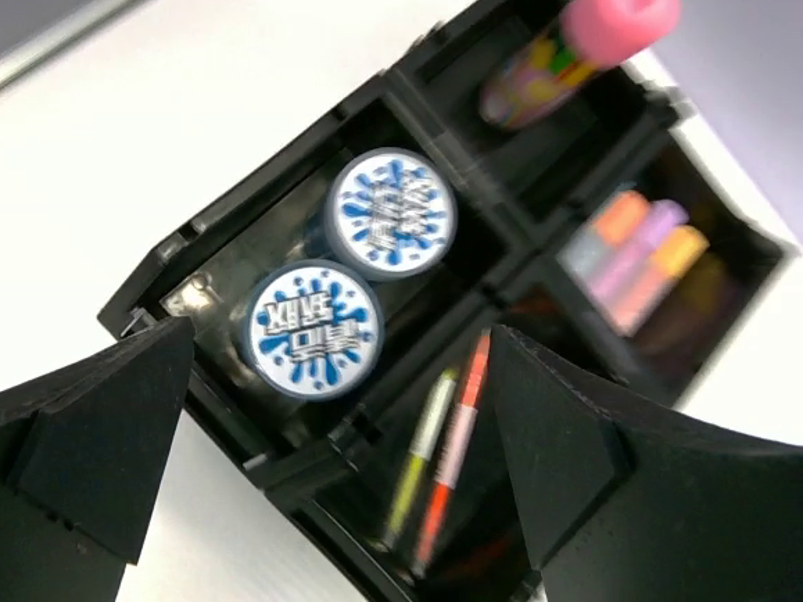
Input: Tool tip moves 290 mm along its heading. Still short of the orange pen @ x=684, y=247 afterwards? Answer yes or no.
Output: no
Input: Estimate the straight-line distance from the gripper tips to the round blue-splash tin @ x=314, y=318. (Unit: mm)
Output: 98 mm
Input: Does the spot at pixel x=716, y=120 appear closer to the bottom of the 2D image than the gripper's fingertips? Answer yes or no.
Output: no
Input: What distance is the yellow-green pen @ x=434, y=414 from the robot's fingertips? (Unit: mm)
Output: 193 mm
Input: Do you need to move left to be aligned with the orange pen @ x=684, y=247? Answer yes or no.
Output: no
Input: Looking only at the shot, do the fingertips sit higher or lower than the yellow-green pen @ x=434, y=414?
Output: higher
